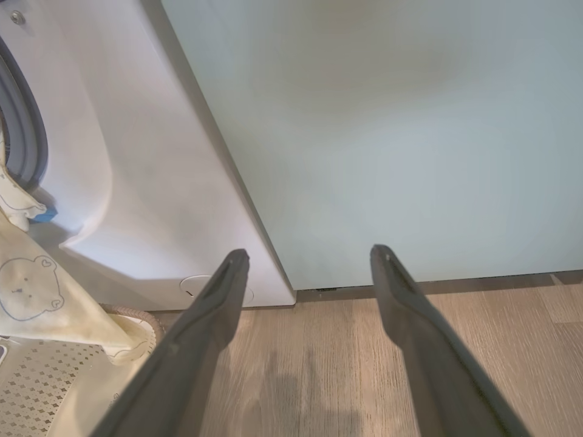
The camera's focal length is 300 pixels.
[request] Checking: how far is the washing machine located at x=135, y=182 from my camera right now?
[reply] 0.293 metres
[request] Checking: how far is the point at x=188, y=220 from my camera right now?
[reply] 0.332 metres
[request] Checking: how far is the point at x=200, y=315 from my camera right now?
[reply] 0.076 metres
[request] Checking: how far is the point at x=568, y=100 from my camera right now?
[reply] 0.198 metres
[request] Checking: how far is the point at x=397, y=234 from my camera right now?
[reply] 0.328 metres
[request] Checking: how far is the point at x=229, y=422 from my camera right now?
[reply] 0.420 metres
